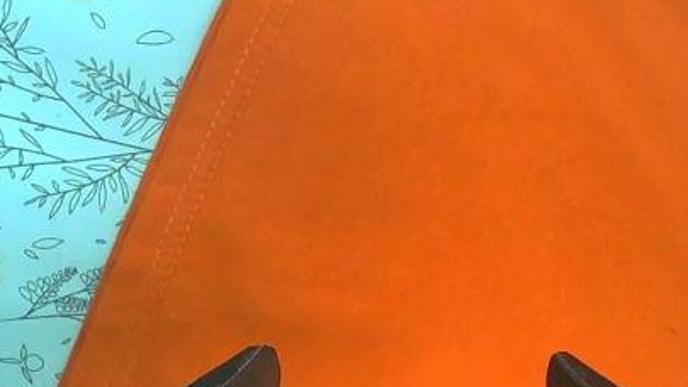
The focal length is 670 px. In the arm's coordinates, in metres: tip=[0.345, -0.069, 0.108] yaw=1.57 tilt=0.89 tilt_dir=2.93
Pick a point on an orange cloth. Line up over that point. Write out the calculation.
Orange cloth: pixel (636, 123)
Going straight down, the gripper lands at: (348, 332)
Error right in the image ≈ 0.111 m
Error up in the image ≈ 0.079 m
Image right, in the arm's axes = (cos(yaw), sin(yaw)) = (cos(1.57), sin(1.57)) = (0.001, 1.000)
Image up, in the arm's axes = (-sin(yaw), cos(yaw)) = (-1.000, 0.001)
Move = error right × image right + error up × image up = 0.111 × (0.001, 1.000) + 0.079 × (-1.000, 0.001) = (-0.079, 0.111) m
Goal = tip + move = (0.345, -0.069) + (-0.079, 0.111) = (0.266, 0.042) m
Distance to move = √((-0.079)² + 0.111²) = 0.136 m
Lined up already (within 0.02 m)? 0.136 ≥ 0.02, so no
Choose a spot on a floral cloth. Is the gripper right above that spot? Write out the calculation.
Floral cloth: pixel (50, 4)
Going straight down, the gripper lands at: (348, 332)
Error right in the image ≈ -0.097 m
Error up in the image ≈ 0.108 m
Image right, in the arm's axes = (cos(yaw), sin(yaw)) = (cos(1.57), sin(1.57)) = (0.001, 1.000)
Image up, in the arm's axes = (-sin(yaw), cos(yaw)) = (-1.000, 0.001)
Move = error right × image right + error up × image up = -0.097 × (0.001, 1.000) + 0.108 × (-1.000, 0.001) = (-0.108, -0.097) m
Goal = tip + move = (0.345, -0.069) + (-0.108, -0.097) = (0.237, -0.166) m
Distance to move = √((-0.108)² + (-0.097)²) = 0.145 m
Lined up (within 0.02 m)? 0.145 ≥ 0.02, so no
